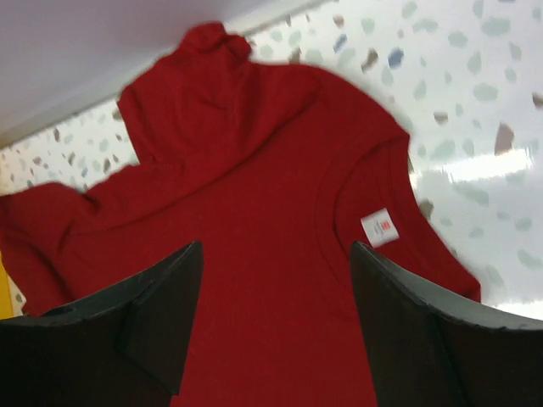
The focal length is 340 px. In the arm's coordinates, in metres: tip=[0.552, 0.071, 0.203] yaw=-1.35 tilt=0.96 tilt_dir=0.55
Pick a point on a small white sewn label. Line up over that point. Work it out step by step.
Small white sewn label: at (377, 225)
Spot straight below the gripper: (357, 229)
Offset right in the image ≈ 0.019 m
Offset up in the image ≈ 0.005 m
Image right, in the arm's axes = (cos(yaw), sin(yaw)) = (cos(-1.35), sin(-1.35)) = (0.219, -0.976)
Image up, in the arm's axes = (-sin(yaw), cos(yaw)) = (0.976, 0.219)
Move = offset right × image right + offset up × image up = 0.019 × (0.219, -0.976) + 0.005 × (0.976, 0.219) = (0.009, -0.017) m
New position = tip + move = (0.552, 0.071) + (0.009, -0.017) = (0.561, 0.054) m
Length of the move = √(0.009² + (-0.017)²) = 0.019 m
Lined up before the move (within 0.02 m)? 0.019 < 0.02, so yes
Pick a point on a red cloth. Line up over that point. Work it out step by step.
Red cloth: at (266, 160)
Spot straight below the gripper: (357, 229)
Offset right in the image ≈ -0.092 m
Offset up in the image ≈ 0.070 m
Image right, in the arm's axes = (cos(yaw), sin(yaw)) = (cos(-1.35), sin(-1.35)) = (0.219, -0.976)
Image up, in the arm's axes = (-sin(yaw), cos(yaw)) = (0.976, 0.219)
Move = offset right × image right + offset up × image up = -0.092 × (0.219, -0.976) + 0.070 × (0.976, 0.219) = (0.048, 0.105) m
New position = tip + move = (0.552, 0.071) + (0.048, 0.105) = (0.600, 0.176) m
Length of the move = √(0.048² + 0.105²) = 0.115 m
Lined up before the move (within 0.02 m)? 0.115 ≥ 0.02, so no
